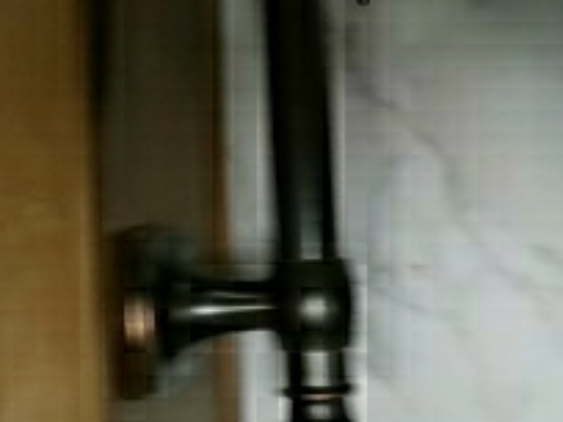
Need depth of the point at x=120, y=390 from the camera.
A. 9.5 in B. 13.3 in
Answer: A.
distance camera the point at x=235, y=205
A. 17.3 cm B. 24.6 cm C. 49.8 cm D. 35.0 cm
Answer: D.
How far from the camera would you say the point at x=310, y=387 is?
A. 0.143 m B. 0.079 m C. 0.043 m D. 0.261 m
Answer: D.
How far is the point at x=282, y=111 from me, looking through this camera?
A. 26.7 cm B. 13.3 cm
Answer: A.
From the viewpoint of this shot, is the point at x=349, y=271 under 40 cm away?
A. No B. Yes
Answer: B.
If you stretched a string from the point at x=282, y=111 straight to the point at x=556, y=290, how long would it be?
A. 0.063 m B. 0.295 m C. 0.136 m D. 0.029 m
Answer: C.
